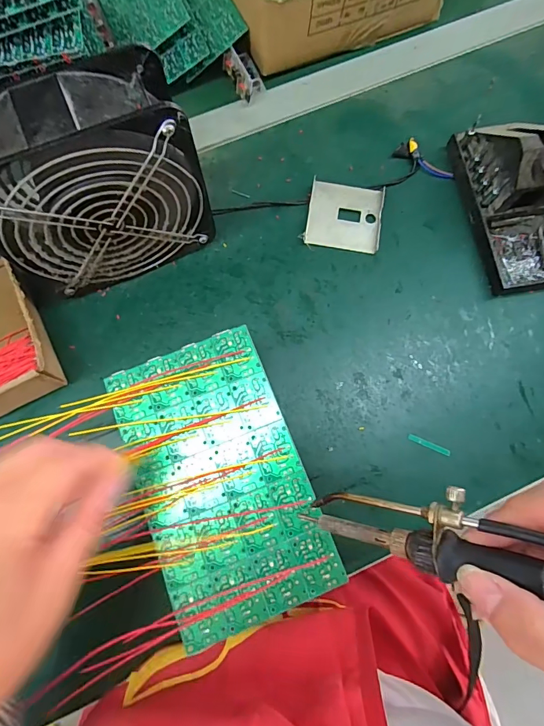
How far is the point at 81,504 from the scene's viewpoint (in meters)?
0.18

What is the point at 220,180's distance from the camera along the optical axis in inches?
15.44

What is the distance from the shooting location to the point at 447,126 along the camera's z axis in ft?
1.33

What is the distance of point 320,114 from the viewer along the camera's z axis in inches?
16.16

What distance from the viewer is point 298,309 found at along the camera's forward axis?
358mm

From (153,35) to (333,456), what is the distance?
449 mm

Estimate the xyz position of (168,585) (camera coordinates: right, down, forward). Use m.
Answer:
(-0.062, 0.134, 0.241)

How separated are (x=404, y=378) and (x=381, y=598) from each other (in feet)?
0.64

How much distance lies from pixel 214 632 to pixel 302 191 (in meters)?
0.36

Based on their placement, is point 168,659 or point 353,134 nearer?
point 168,659

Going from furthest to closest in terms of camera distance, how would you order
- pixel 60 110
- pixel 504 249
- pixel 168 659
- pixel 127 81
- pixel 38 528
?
pixel 504 249
pixel 168 659
pixel 127 81
pixel 60 110
pixel 38 528

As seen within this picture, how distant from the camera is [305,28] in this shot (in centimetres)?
38.9

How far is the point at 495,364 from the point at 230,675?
310 mm

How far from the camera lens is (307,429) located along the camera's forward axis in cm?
33.4

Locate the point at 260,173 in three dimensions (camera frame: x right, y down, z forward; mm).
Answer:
(-12, -187, 395)

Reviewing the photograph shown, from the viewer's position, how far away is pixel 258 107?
1.350 ft

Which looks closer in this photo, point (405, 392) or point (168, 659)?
point (168, 659)

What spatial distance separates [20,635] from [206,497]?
4.59 inches

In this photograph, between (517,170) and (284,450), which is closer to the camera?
(284,450)

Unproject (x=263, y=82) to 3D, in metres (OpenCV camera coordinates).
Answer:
(-0.009, -0.303, 0.432)

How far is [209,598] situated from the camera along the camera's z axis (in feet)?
0.79

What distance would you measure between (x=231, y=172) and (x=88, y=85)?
6.82 inches

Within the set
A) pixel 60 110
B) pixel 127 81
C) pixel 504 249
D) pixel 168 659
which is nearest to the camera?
pixel 60 110
